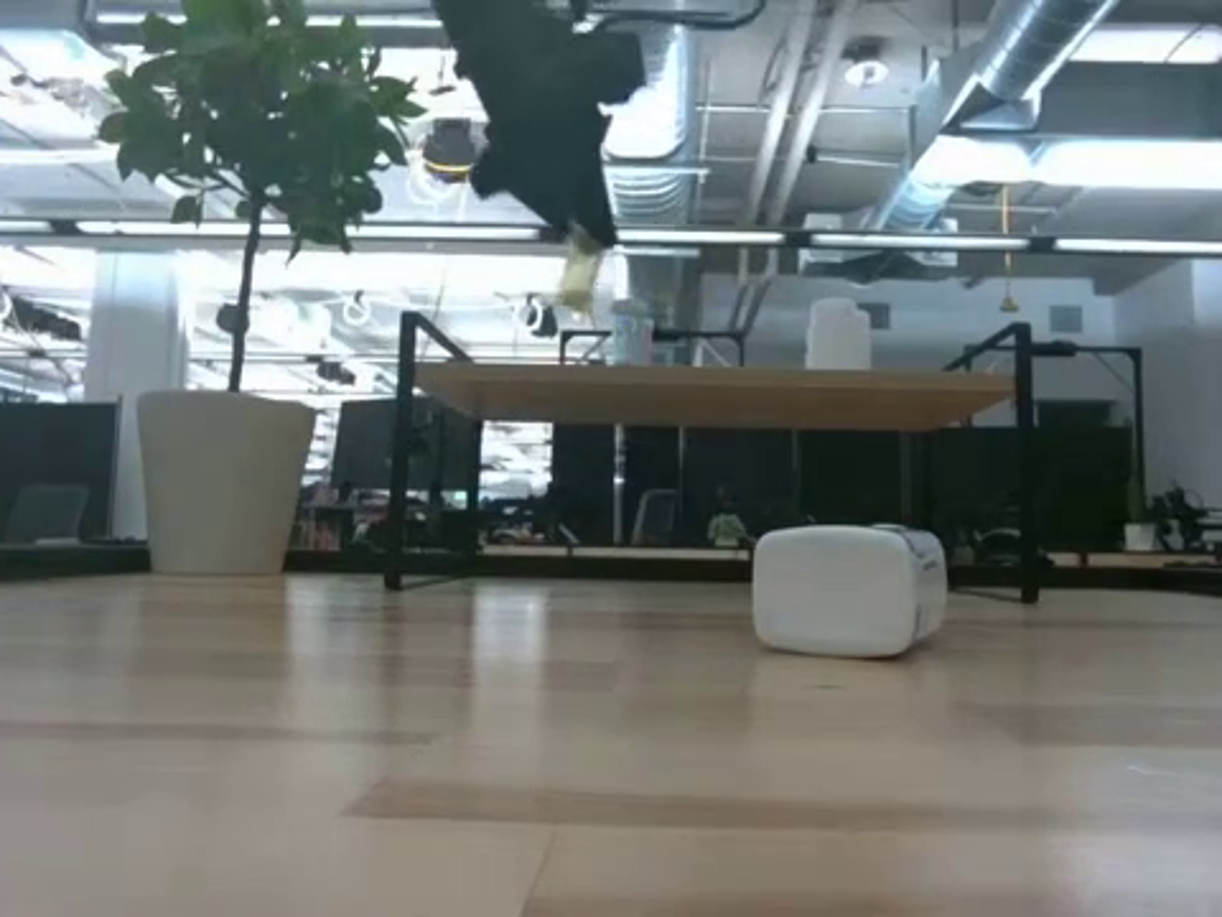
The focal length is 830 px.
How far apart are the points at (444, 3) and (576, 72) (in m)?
0.121
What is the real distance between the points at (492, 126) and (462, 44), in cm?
4.9
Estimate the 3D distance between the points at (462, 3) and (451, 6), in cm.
0.8
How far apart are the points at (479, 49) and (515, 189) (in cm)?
8.7
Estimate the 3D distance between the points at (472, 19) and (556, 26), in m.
0.052
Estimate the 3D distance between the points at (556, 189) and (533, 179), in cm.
4.3
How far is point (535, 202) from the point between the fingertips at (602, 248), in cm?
5.3
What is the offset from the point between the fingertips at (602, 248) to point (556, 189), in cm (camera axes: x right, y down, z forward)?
-2.6, -2.7, -3.7
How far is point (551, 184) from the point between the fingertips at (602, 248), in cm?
5.7
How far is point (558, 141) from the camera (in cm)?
49.7
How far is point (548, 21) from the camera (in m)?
0.516
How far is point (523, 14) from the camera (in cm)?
50.6
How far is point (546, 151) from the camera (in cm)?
50.1
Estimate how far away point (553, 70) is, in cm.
44.5
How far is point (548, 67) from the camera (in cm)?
44.6
